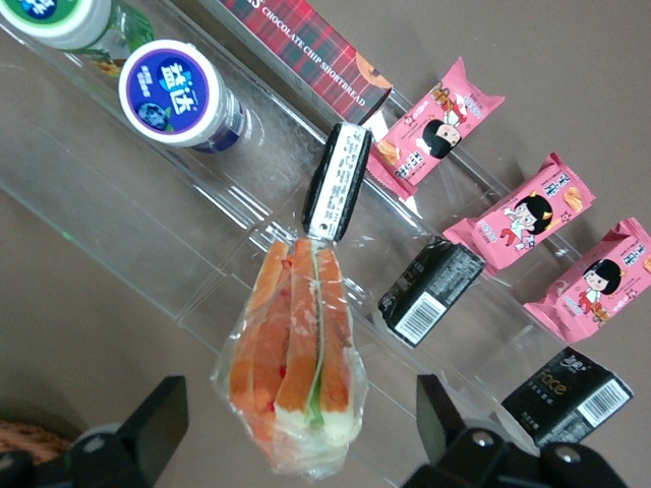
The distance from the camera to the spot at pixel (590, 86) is 38.4 cm.
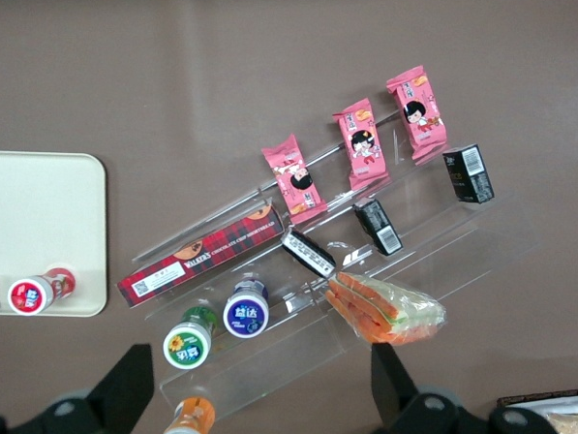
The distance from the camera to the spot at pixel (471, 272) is 61.4 cm.
